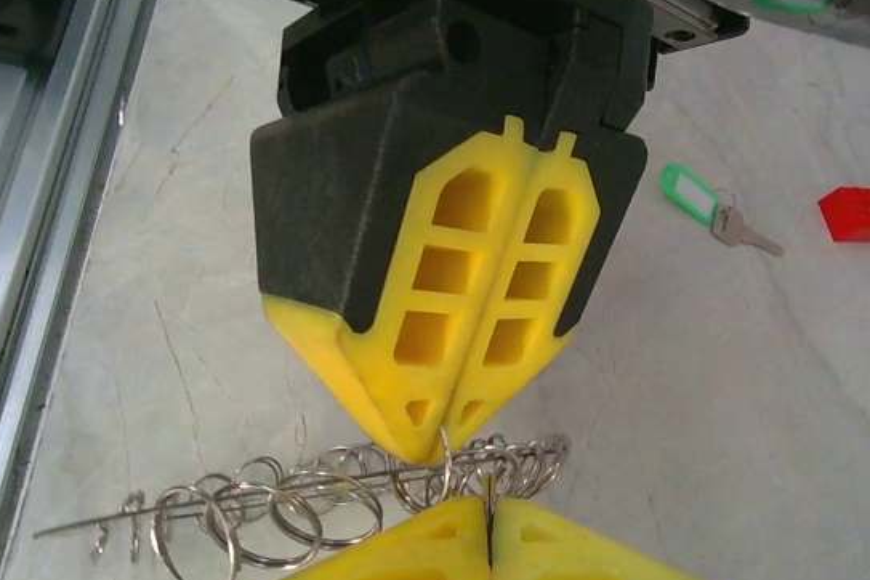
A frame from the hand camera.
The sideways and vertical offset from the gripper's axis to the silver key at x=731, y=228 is 6 in right and 2 in down.
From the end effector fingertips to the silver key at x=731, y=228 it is 13 in.
